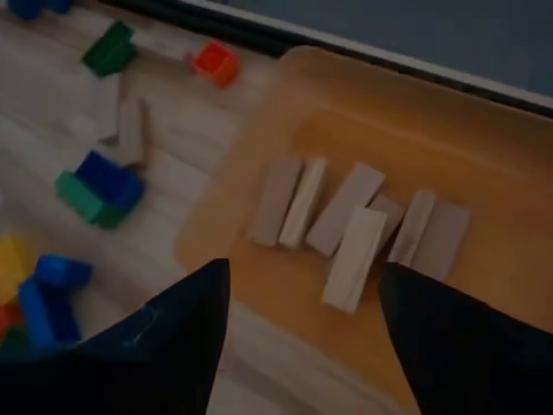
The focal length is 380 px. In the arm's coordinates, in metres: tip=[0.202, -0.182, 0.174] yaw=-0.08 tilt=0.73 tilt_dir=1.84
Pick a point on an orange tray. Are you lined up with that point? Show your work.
Orange tray: pixel (500, 173)
Where the gripper would land if lowered vertically: (357, 305)
Gap right in the image ~ 0.109 m
Gap up in the image ~ 0.095 m
Image right, in the arm's axes = (cos(yaw), sin(yaw)) = (cos(-0.08), sin(-0.08)) = (0.997, -0.080)
Image up, in the arm's axes = (-sin(yaw), cos(yaw)) = (0.080, 0.997)
Move = gap right * image right + gap up * image up = 0.109 * (0.997, -0.080) + 0.095 * (0.080, 0.997) = (0.116, 0.086) m
Target = tip + move = (0.202, -0.182) + (0.116, 0.086) = (0.318, -0.096) m
Distance to move = sqrt(0.116**2 + 0.086**2) = 0.144 m
Lined up (within 0.02 m)? 0.144 >= 0.02, so no
